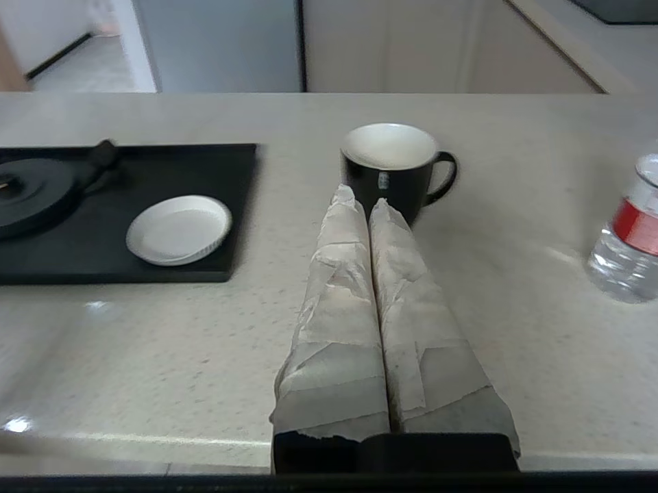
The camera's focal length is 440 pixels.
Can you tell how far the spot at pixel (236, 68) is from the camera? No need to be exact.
163 cm
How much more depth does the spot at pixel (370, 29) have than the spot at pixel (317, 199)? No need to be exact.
111 cm
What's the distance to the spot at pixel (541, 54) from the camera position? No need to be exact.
107 cm
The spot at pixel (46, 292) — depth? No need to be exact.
41 cm
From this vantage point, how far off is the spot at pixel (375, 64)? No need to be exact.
170 cm
